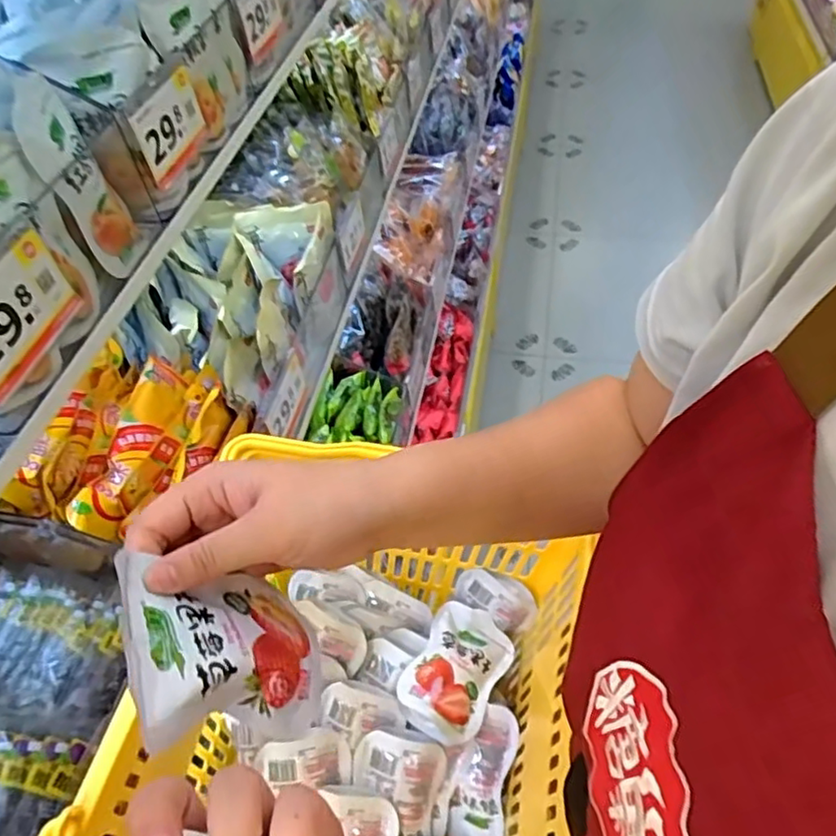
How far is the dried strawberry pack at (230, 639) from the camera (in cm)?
30.2
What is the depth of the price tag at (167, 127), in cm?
50.0
